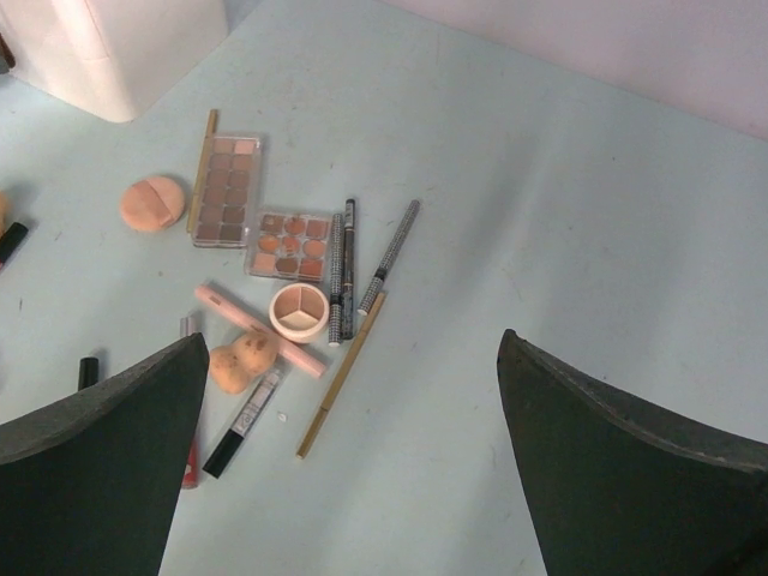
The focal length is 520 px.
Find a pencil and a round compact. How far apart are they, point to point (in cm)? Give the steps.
Pencil: at (378, 305), depth ~ 44.4 cm
Round compact: at (300, 311), depth ~ 42.8 cm
Difference across the image ~ 6.5 cm
Depth difference = 44.4 - 42.8 = 1.6 cm
Straight-line distance = sqrt(difference across the image**2 + depth difference**2) = sqrt(6.5**2 + 1.6**2) = 6.7 cm
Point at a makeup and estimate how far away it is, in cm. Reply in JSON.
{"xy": [6, 245], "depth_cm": 44.7}
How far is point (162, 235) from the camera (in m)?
0.47
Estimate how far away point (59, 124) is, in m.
0.53
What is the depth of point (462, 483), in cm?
38.3
